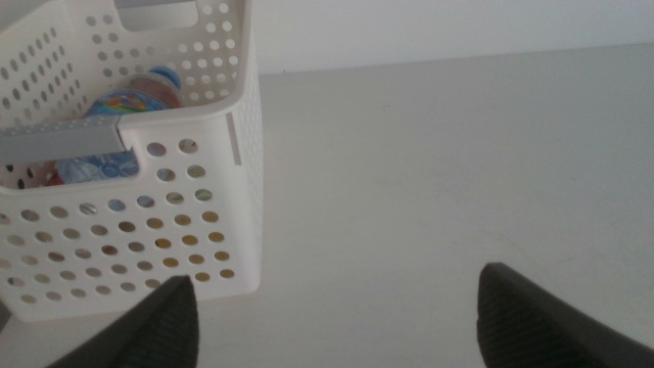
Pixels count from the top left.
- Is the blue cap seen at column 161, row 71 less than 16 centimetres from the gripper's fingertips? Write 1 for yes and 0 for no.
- 0
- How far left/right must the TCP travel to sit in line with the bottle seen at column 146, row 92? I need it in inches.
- Left 5.7 inches
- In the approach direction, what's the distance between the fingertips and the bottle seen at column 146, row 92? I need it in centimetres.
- Approximately 27.1 centimetres
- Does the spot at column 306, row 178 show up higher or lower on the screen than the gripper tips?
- Higher
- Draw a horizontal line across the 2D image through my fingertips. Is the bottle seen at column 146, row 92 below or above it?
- Above
